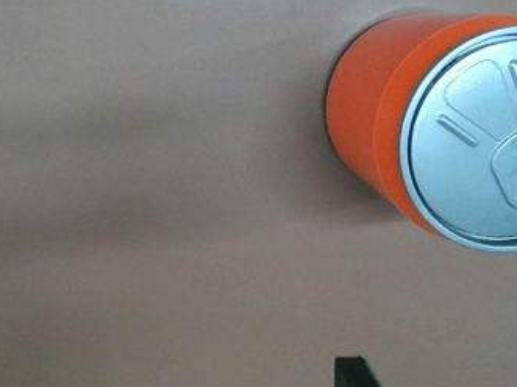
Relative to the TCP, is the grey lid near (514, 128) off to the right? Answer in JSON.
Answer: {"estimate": true}
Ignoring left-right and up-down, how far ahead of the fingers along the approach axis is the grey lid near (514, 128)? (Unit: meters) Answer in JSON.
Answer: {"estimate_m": 0.273}
